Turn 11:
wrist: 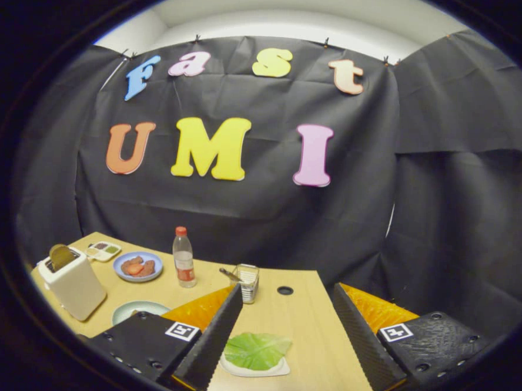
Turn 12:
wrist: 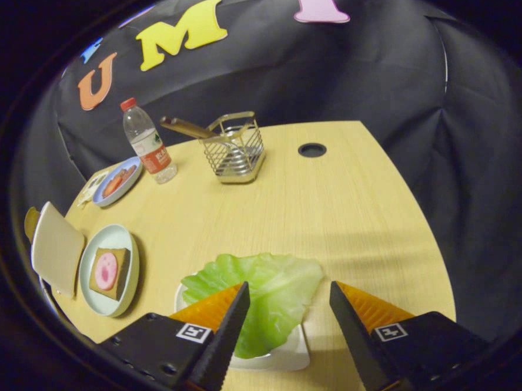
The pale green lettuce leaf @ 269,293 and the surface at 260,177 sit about twenty-two centimetres from each other.
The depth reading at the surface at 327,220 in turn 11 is eighty-two centimetres.
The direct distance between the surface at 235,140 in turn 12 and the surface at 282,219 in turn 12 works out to fifteen centimetres.
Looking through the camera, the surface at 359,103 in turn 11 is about seventy-one centimetres away.
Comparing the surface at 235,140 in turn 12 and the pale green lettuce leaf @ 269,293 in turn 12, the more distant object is the surface at 235,140 in turn 12.
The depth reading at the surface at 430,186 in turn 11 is fifty-one centimetres.
